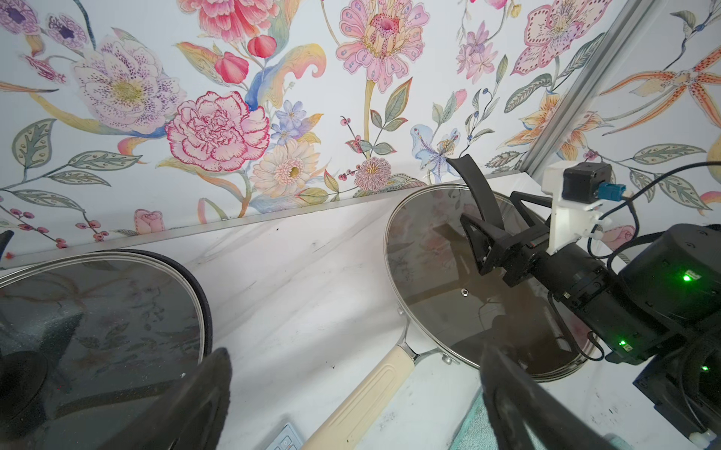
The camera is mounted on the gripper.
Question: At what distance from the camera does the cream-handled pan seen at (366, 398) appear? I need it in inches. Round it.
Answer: Roughly 9in

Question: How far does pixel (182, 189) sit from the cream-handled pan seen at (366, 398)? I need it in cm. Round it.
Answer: Roughly 44cm

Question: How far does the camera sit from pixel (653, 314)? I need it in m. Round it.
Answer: Roughly 0.21m

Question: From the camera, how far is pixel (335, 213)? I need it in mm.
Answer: Roughly 534mm

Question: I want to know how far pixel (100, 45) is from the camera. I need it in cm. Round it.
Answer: Roughly 30cm

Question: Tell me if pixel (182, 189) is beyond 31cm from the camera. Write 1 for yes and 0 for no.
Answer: 1

